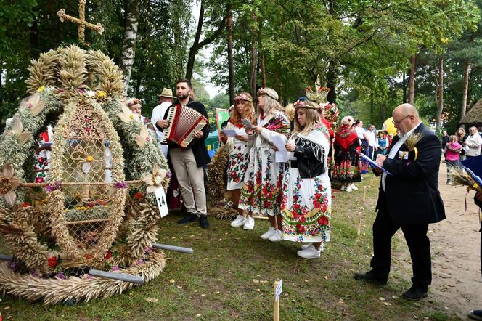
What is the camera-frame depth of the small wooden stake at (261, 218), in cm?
623.0
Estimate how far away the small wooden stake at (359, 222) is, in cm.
560.2
